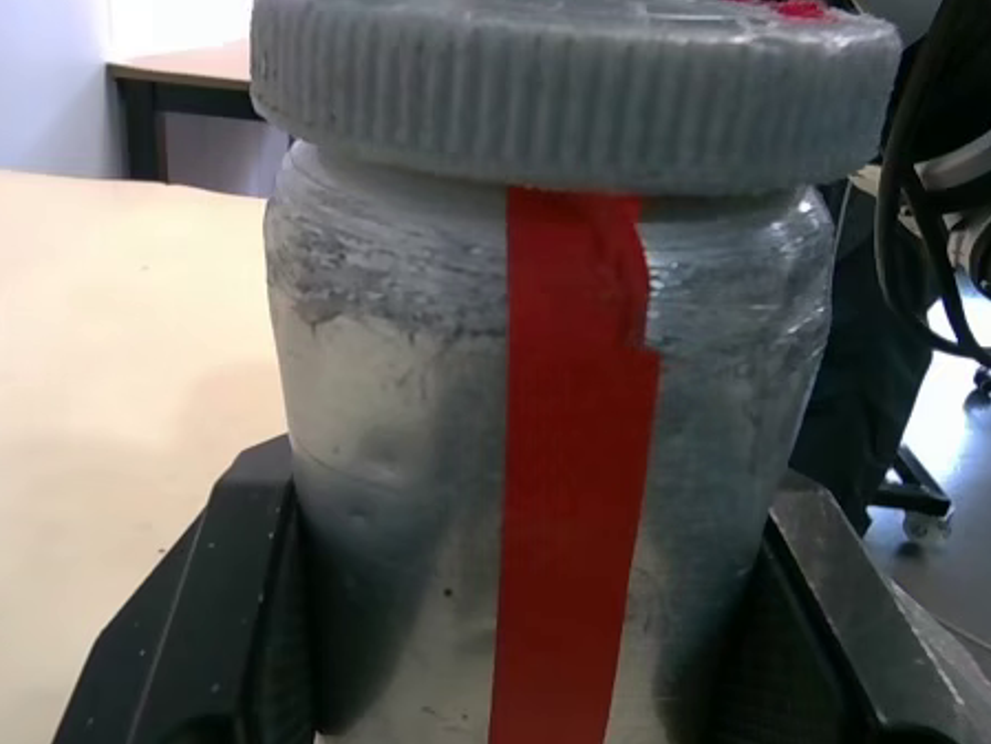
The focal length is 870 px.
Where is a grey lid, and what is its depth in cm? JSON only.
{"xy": [491, 80], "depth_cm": 5.4}
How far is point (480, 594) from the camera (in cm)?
6.5
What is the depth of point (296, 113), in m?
0.06
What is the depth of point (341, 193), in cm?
6.2
